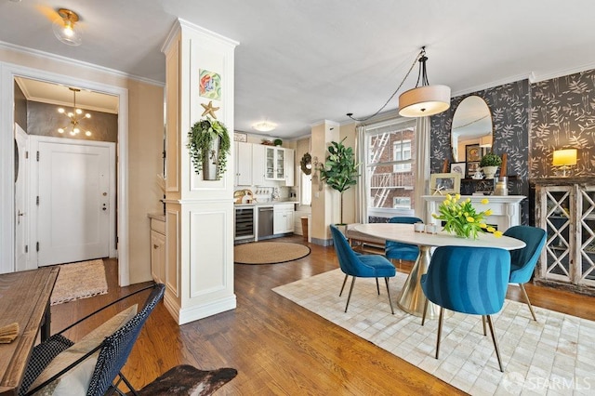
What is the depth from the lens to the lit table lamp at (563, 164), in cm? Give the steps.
Opposite edges: (564, 148), (564, 177)
Real size parallel to the image plane ≈ 34.2 cm
Apparent size = 177 - 148 = 29 px
Focal length ≈ 250 px
Distance from the camera = focal length · real size / apparent size = 250 · 34.2 / 29 = 294.8 cm
